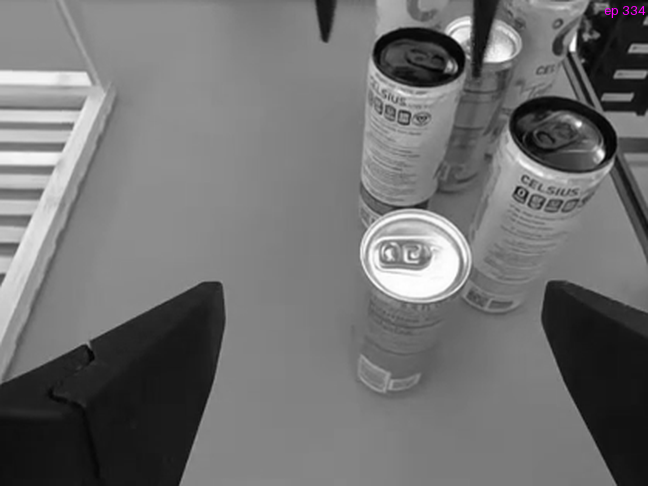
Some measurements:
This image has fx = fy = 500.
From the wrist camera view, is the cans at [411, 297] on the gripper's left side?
no
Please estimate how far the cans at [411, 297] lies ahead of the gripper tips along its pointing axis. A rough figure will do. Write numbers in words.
ten centimetres
